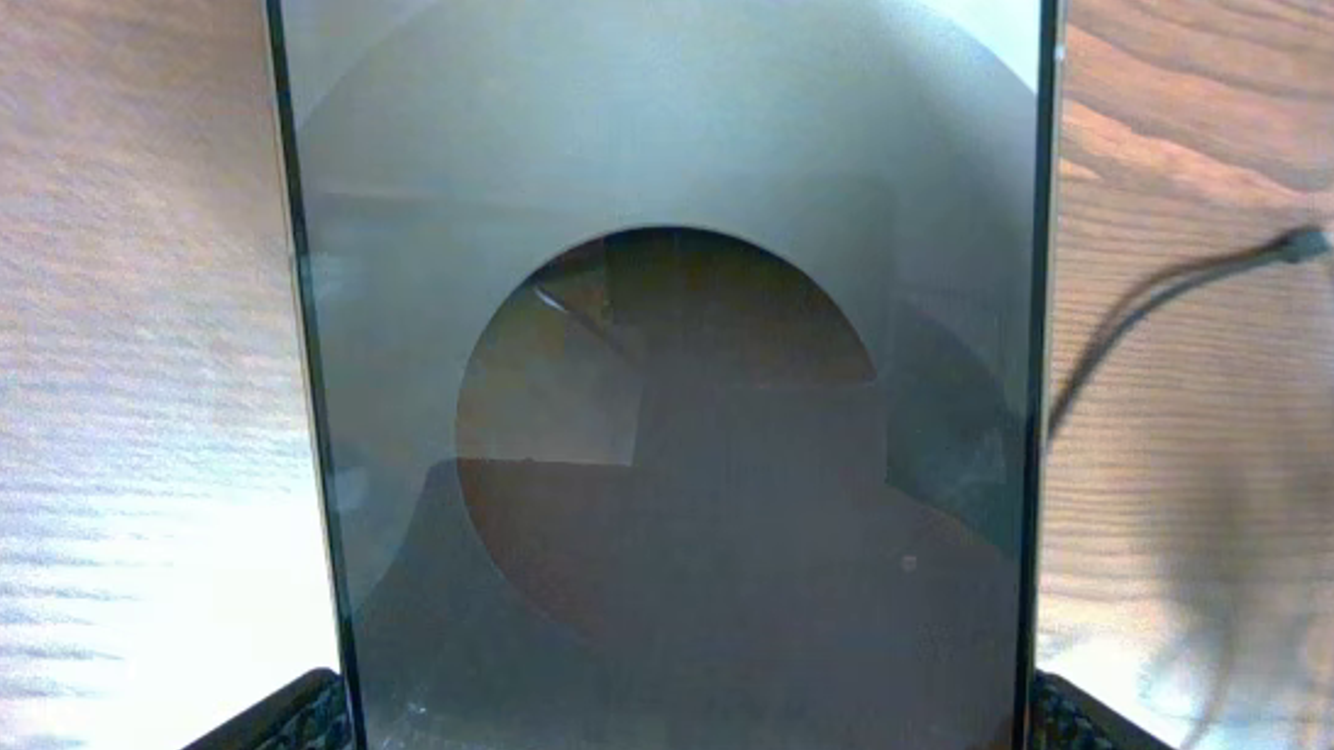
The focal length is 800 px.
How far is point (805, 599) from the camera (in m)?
0.08
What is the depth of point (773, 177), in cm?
7.6
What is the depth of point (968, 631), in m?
0.09
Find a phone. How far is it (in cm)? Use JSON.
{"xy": [673, 213], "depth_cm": 7.7}
